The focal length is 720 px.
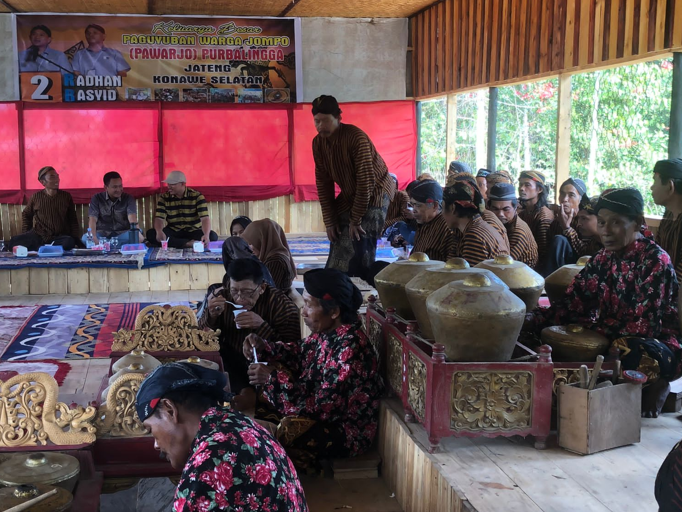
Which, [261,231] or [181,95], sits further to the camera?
[181,95]

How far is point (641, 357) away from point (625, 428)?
13.6 inches

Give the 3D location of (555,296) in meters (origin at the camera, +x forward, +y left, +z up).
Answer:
(3.33, -1.00, -0.19)

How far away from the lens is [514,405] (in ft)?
7.78

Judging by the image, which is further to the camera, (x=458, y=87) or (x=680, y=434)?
(x=458, y=87)

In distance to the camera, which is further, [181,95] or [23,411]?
[181,95]

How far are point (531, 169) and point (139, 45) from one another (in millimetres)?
5234

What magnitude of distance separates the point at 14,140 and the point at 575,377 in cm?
851

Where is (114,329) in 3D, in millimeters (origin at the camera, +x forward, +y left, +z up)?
(5449, 1723, -560)

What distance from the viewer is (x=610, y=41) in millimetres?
5526

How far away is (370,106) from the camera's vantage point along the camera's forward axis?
995cm

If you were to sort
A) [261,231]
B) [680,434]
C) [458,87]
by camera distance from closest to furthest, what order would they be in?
[680,434] < [261,231] < [458,87]

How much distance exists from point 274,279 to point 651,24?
323 centimetres

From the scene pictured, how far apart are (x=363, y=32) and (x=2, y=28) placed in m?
4.65

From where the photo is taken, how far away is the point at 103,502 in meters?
2.60

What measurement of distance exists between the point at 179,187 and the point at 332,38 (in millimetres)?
3480

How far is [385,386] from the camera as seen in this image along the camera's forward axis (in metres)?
3.05

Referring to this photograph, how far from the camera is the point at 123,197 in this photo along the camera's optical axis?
25.4 feet

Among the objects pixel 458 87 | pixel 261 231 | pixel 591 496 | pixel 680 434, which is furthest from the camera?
pixel 458 87

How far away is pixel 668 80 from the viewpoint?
18.3 feet

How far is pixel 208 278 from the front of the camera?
7070 mm

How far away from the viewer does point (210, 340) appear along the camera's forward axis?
3218 millimetres

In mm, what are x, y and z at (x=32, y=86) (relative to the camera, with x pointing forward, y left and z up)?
(9112, 3931, 2151)
